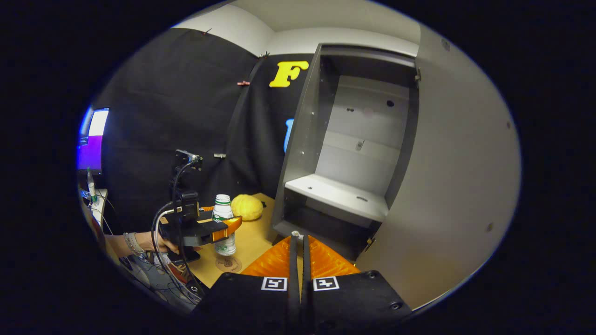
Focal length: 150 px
The range from the camera to the surface at column 346, row 195 is 47.7 centimeters.
The distance from the surface at column 402, row 90 to the surface at column 215, row 105 is 122.6 centimeters.
In this image, the depth of the surface at column 218, row 70 is roughly 82.4 centimeters.
The camera depth at the surface at column 402, row 90 is 51.7 centimeters.
As for the surface at column 215, row 105 and the surface at column 238, row 251, the farther away is the surface at column 215, row 105.
The vector from the surface at column 240, row 165 to the surface at column 218, row 70 has a length of 98.0 centimeters.
From the lens, the surface at column 240, row 165 is about 113.9 centimeters away.
distance from the surface at column 312, row 190 to the surface at column 238, row 251 is roughly 37.4 centimeters
